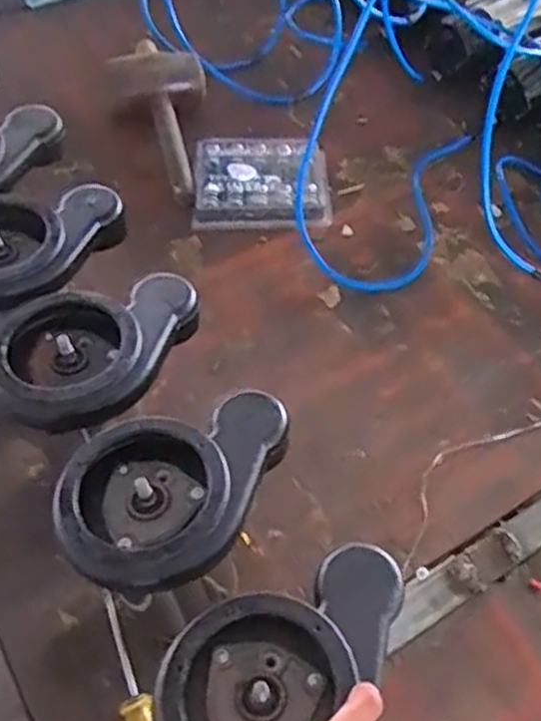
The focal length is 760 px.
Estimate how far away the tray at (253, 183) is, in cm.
95.6
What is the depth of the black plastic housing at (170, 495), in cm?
50.9
